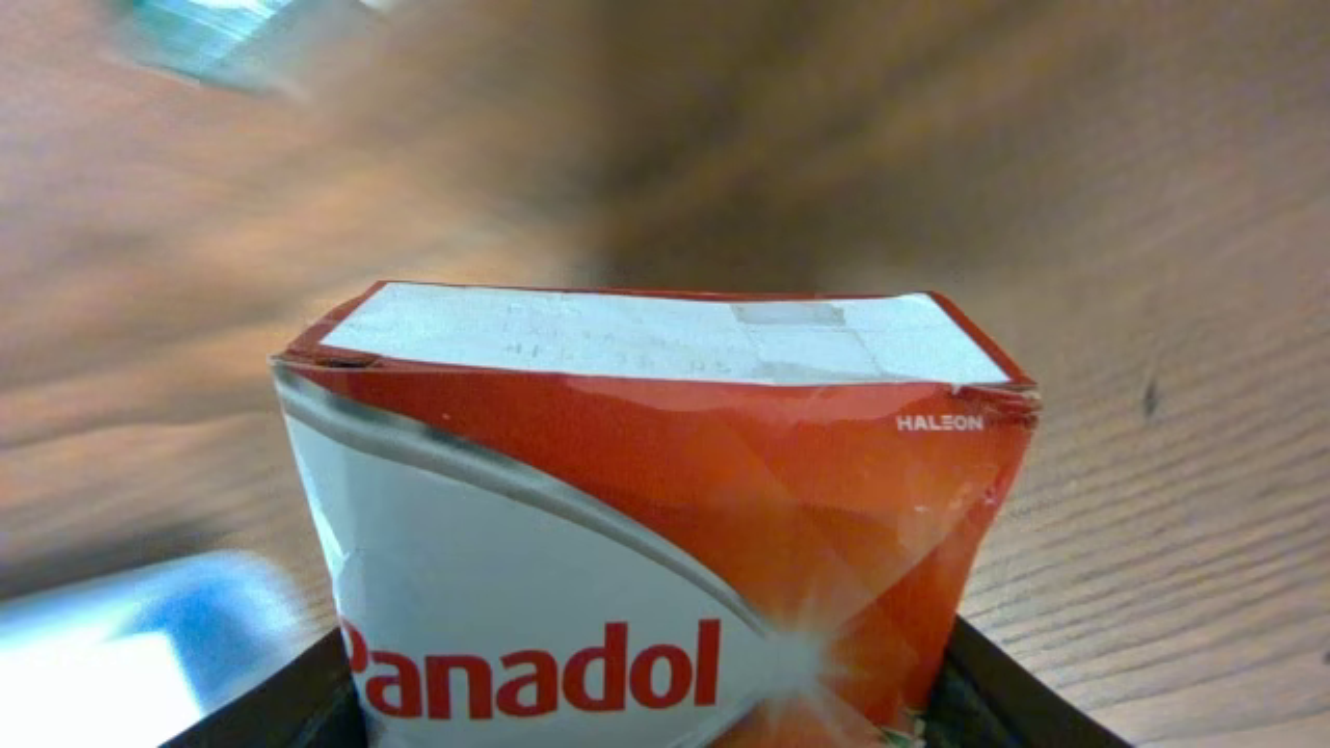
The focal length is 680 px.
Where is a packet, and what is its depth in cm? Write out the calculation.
Position in the image: (657, 489)
Opposite edges: (313, 512), (986, 528)
Span in the image = sqrt((986 - 313)^2 + (528 - 512)^2) = 673 px
Real span ≈ 6.2 cm
Distance from the camera = focal length * real span / span in the image = 680 * 6.2 / 673 = 6.3 cm
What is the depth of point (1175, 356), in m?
0.15
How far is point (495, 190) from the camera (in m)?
0.15
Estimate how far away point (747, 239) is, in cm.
15.0
